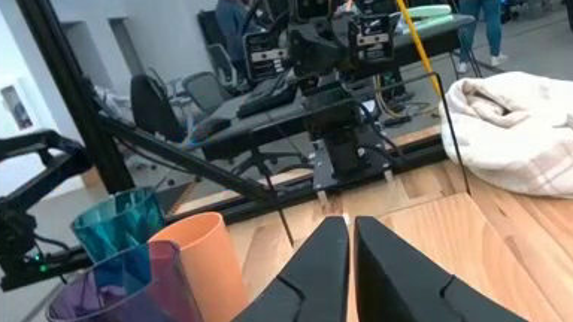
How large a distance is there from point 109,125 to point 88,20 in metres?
5.04

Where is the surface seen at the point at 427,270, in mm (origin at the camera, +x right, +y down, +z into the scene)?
(23, 18, 77)

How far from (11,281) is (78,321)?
0.70m

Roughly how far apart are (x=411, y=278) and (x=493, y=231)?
471mm

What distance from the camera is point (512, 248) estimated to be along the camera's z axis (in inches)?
18.15

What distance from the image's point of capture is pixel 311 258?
83 mm

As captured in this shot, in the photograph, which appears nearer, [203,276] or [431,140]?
[203,276]

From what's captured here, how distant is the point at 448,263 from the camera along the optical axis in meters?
0.48

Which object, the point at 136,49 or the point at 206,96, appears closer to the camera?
the point at 206,96

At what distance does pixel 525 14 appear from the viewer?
18.731ft

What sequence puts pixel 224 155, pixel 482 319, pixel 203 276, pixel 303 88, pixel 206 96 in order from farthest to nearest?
pixel 206 96 > pixel 224 155 > pixel 303 88 > pixel 203 276 > pixel 482 319

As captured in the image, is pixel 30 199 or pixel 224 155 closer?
pixel 30 199

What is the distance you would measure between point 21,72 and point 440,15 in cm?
520.3

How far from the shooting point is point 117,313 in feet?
0.97

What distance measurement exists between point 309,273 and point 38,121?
5.88 m

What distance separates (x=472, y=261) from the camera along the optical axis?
1.523ft

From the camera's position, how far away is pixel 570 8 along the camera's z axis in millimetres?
4731

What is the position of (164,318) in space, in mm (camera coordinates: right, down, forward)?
(-77, 100, 312)

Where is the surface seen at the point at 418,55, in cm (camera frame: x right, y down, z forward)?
(30.5, -24.2, 109.8)

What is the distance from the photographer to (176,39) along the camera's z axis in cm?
538.8

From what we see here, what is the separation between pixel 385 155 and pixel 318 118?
120 mm

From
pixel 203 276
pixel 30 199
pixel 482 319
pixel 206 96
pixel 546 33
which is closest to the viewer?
pixel 482 319

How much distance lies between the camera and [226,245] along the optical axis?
17.28 inches
